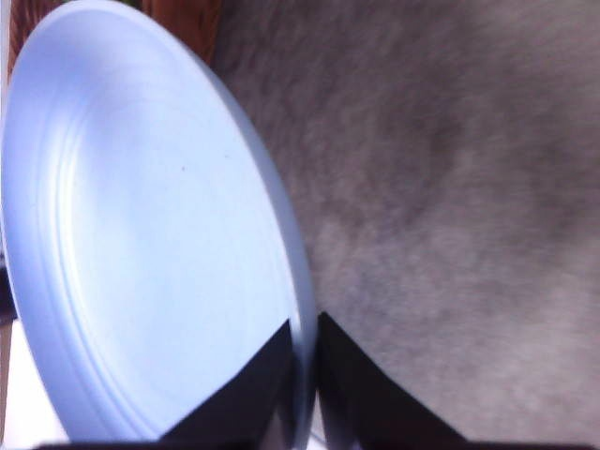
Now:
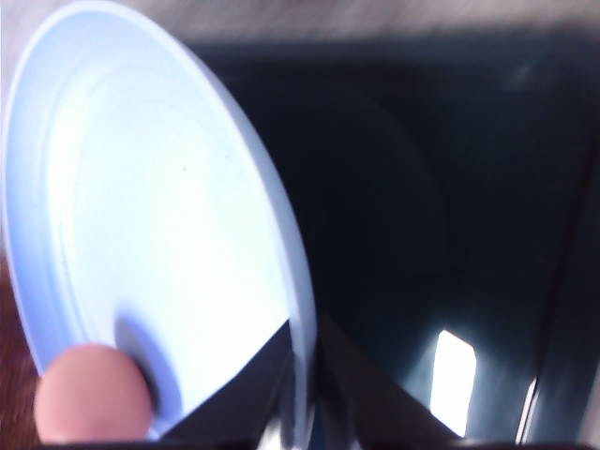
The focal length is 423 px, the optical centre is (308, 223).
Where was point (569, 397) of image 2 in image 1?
out of view
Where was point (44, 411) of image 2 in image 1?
out of view
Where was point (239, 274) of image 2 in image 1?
out of view
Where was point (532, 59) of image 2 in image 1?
out of view
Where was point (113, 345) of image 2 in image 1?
out of view
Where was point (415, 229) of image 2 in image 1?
out of view
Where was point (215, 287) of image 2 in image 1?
out of view
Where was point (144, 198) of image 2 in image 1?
out of view
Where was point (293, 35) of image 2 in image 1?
out of view
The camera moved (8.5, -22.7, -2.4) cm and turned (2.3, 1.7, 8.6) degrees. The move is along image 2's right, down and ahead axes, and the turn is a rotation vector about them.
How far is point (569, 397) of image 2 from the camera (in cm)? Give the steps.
In image 1: out of view, so can't triangulate
Estimated depth ~ 10.7 cm
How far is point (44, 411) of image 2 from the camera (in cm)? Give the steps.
In image 1: out of view, so can't triangulate
Estimated depth ~ 16.4 cm
